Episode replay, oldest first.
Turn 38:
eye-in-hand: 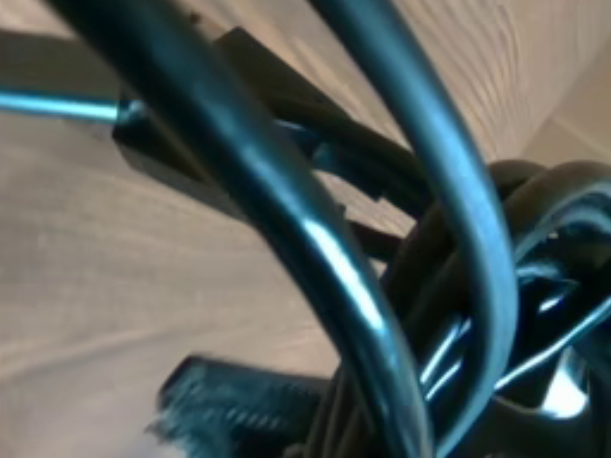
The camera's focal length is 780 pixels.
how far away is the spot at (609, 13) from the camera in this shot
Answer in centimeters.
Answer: 87.2 centimeters.
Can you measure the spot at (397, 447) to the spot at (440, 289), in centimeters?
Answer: 2.0 centimeters.
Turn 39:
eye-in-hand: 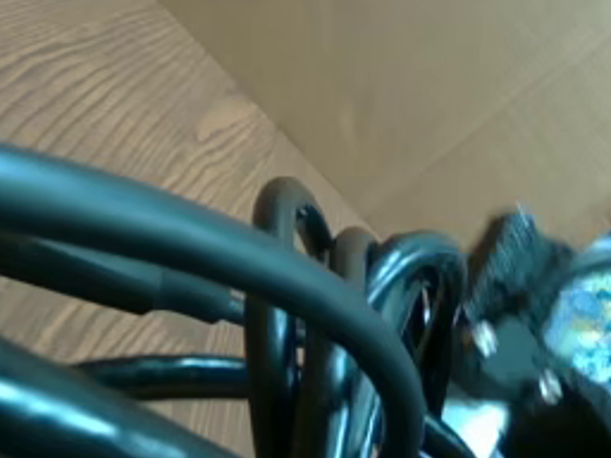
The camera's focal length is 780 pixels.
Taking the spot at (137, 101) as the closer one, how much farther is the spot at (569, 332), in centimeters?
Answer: 40.0 centimeters.
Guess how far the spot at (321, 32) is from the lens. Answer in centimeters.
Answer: 89.7 centimeters.
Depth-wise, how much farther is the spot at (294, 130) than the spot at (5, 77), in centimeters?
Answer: 44.0 centimeters.
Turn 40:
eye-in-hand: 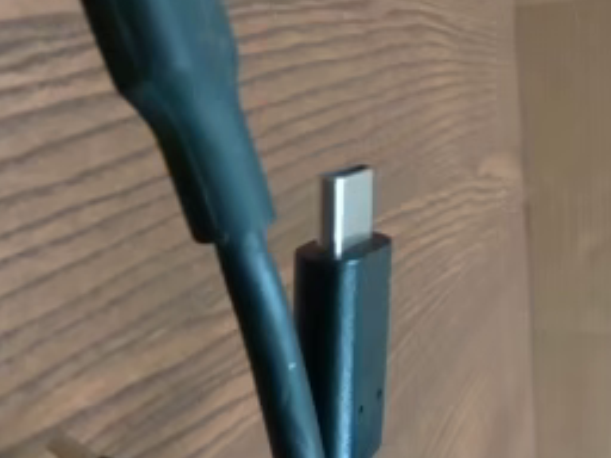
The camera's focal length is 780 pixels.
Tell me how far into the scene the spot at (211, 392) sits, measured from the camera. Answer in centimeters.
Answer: 27.2 centimeters.
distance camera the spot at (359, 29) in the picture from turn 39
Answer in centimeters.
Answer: 89.3 centimeters.
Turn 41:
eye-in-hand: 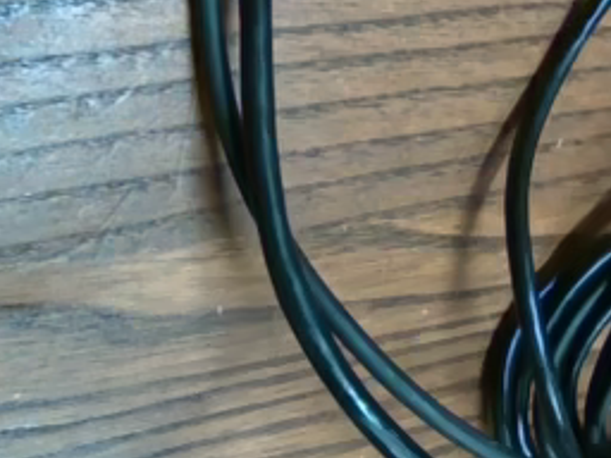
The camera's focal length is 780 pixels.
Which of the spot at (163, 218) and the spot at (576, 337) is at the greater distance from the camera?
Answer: The spot at (576, 337).
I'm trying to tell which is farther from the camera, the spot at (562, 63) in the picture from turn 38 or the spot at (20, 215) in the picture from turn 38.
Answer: The spot at (562, 63) in the picture from turn 38.
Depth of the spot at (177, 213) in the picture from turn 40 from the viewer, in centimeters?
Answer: 26.0 centimeters.
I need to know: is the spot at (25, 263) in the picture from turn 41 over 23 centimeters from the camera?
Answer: No.
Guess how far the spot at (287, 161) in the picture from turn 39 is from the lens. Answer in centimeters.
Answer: 87.2 centimeters.
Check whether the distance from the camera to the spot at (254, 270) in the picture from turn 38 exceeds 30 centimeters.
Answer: Yes.
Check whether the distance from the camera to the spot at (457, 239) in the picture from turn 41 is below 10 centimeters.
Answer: No.
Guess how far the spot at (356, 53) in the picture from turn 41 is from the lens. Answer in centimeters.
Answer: 13.7 centimeters.
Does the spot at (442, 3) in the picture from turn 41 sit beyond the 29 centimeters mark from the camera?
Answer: No.
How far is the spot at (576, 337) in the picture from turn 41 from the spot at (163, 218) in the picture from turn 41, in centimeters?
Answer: 9.9 centimeters.
